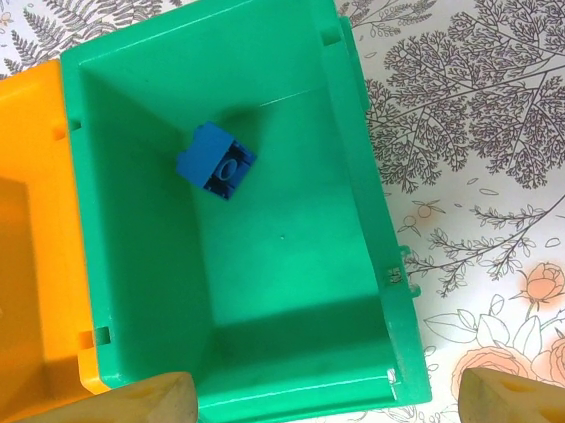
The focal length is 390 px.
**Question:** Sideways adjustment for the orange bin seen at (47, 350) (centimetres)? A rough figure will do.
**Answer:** left by 17

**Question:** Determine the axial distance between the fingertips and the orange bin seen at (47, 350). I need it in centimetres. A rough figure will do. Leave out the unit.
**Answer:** 12

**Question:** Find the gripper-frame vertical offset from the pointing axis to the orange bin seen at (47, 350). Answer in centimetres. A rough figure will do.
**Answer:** down by 9

